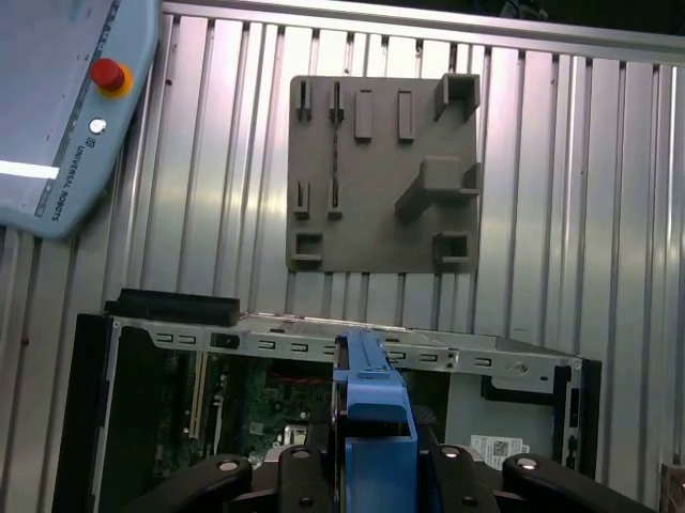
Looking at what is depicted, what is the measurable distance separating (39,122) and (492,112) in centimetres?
49.0

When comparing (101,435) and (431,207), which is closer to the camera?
(101,435)

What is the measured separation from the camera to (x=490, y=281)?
1.536 feet

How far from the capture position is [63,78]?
43.5 centimetres

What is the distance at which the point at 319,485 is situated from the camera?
95 millimetres

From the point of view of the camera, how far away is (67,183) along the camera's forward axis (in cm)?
42.3

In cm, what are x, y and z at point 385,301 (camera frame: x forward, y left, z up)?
(46.1, -4.9, -4.2)

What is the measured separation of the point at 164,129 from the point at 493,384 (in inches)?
16.66

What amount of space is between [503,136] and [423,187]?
216mm

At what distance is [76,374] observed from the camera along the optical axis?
279 millimetres

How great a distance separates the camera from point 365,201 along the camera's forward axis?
0.46 meters

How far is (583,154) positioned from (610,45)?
135 millimetres

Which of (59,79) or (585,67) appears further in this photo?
(585,67)

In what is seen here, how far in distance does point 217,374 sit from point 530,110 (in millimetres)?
452

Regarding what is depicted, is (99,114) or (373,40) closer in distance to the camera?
(99,114)

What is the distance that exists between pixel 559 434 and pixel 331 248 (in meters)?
0.27

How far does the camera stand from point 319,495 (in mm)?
91

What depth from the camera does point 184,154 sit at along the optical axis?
1.542 feet

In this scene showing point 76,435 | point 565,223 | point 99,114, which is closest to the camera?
point 76,435

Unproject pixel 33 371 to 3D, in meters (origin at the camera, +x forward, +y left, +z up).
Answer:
(0.453, 0.332, -0.118)

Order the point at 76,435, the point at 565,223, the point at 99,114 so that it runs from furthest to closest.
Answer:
1. the point at 565,223
2. the point at 99,114
3. the point at 76,435

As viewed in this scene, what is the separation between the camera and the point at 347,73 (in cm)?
48.3

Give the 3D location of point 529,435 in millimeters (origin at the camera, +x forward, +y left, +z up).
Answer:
(302, -135, -124)
